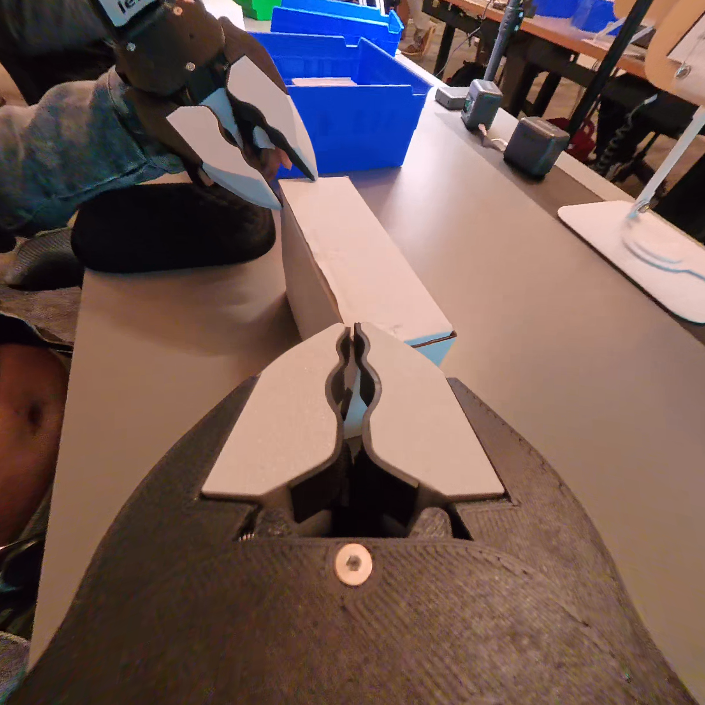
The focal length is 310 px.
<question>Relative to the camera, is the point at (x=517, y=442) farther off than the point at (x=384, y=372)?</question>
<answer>no</answer>
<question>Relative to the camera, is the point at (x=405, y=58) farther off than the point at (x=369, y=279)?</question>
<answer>yes</answer>
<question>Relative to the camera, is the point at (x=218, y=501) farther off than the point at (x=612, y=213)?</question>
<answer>no</answer>
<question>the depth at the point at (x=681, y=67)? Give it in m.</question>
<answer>0.321</answer>
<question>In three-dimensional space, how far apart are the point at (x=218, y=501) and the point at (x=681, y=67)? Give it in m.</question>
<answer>0.556</answer>
